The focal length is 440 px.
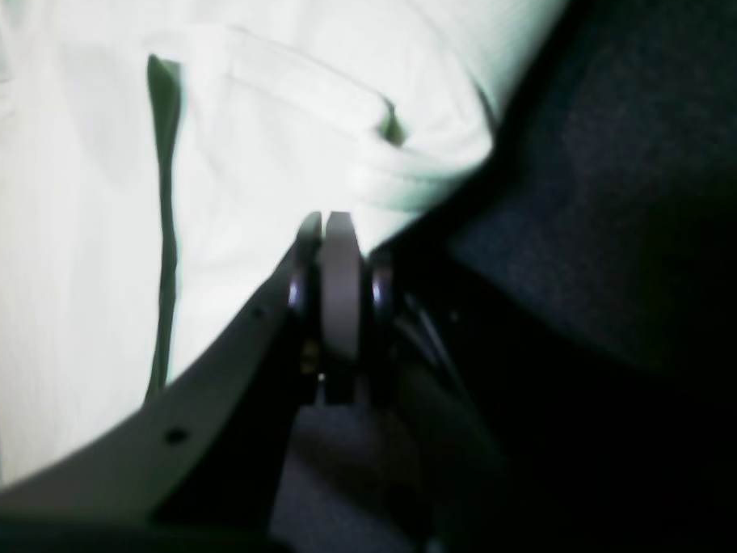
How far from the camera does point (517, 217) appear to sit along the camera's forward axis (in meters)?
0.100

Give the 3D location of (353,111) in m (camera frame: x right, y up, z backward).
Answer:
(-0.004, 0.042, -0.113)

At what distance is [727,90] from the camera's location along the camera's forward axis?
0.247 feet

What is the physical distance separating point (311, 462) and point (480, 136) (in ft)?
0.386

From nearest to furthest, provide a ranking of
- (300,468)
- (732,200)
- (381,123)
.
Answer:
1. (732,200)
2. (381,123)
3. (300,468)

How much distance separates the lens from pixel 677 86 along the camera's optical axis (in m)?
0.080

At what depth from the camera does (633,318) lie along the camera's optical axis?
3.43 inches

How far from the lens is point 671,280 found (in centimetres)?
8.3

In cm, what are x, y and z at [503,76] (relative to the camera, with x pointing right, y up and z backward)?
(2.8, 4.1, -9.3)

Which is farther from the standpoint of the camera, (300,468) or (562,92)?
(300,468)

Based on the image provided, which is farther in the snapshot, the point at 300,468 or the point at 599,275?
the point at 300,468

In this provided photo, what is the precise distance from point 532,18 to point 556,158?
0.029 meters

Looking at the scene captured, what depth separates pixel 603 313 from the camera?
0.091 meters

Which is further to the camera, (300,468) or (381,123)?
(300,468)

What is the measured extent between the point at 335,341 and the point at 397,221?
31 mm

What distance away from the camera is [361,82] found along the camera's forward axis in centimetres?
11.2

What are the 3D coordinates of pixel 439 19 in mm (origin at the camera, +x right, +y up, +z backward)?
(15, 56, -98)

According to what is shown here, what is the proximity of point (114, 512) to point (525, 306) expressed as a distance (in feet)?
0.279

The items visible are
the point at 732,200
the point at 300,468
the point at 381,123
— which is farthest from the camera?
the point at 300,468

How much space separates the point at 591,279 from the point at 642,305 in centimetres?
1.0

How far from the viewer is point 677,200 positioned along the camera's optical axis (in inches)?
3.20

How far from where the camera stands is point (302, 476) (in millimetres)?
156

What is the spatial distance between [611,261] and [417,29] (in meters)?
0.066
